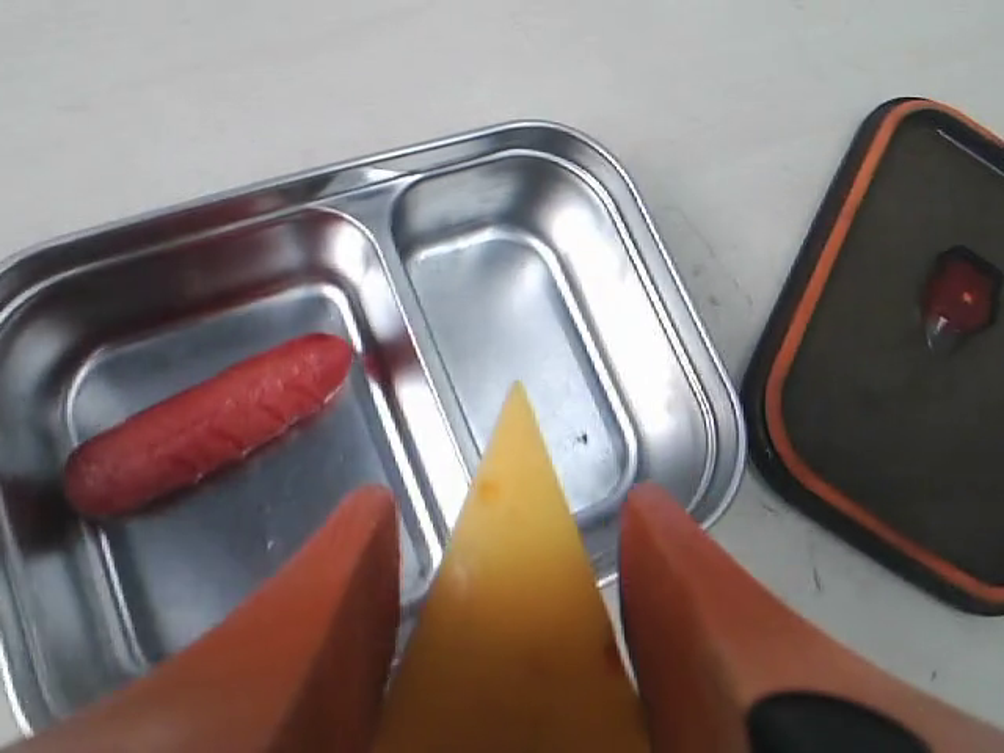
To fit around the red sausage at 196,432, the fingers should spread 2.8 cm.
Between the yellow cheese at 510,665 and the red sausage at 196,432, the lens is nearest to the yellow cheese.
